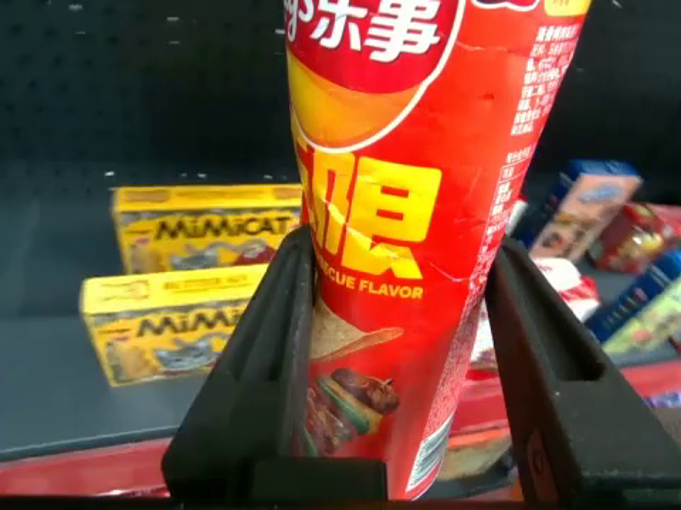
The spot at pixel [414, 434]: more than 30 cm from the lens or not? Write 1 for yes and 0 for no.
0
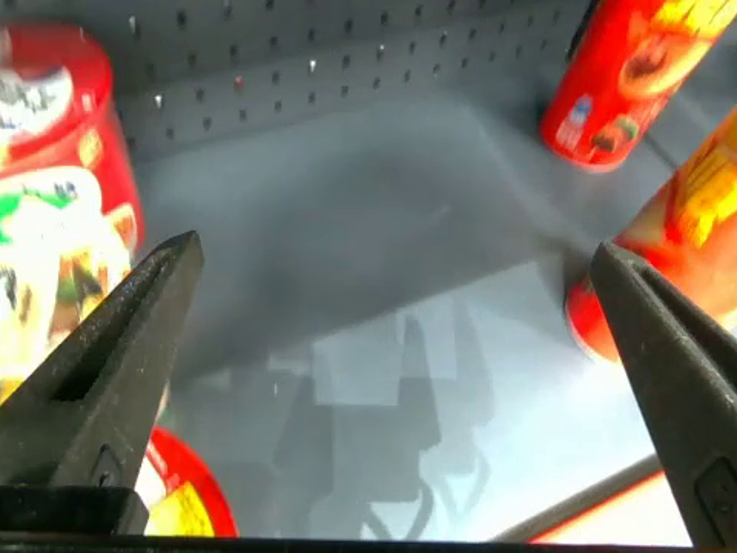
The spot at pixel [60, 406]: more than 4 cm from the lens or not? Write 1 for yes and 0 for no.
1
